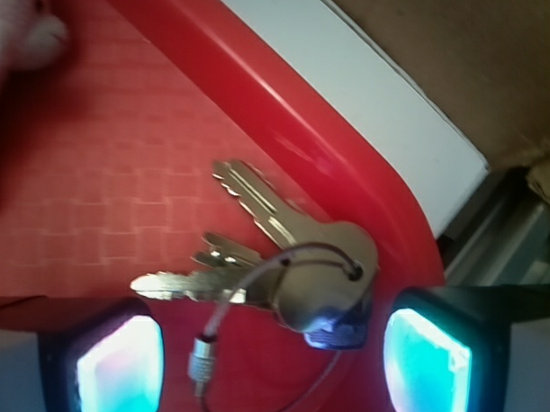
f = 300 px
**Question:** Where along the depth axis is the point at (244, 353), counting from the camera? Reply in plain English.
**Answer:** From the lens, the point at (244, 353) is about 8.2 cm away.

**Question:** Tell me how far into the scene the point at (437, 189) sits, measured from the camera. Reply in plain English.
**Answer:** The picture puts the point at (437, 189) at a depth of 10.3 cm.

**Question:** Depth to the point at (337, 219), please. Reply in plain English.
**Answer:** The depth of the point at (337, 219) is 8.9 cm.

**Question:** Between the point at (184, 367) and the point at (400, 97), what's the distance? Reply in plain English.
**Answer:** The actual distance between the point at (184, 367) and the point at (400, 97) is close to 11.2 cm.

**Question:** Now find how far the point at (337, 219) is from the point at (437, 189). Reply in plain English.
**Answer:** The 3D distance between the point at (437, 189) and the point at (337, 219) comes to 4.2 cm.

**Question:** Check if the point at (400, 97) is closer to camera than the point at (184, 367). Write 1 for yes and 0 for no.
**Answer:** 0

**Question:** Find the depth of the point at (191, 124). Reply in plain English.
**Answer:** The depth of the point at (191, 124) is 8.9 cm.

**Question:** From the camera, how far is the point at (46, 145)? Reply in plain English.
**Answer:** Measured from the camera, the point at (46, 145) is 8.0 cm away.

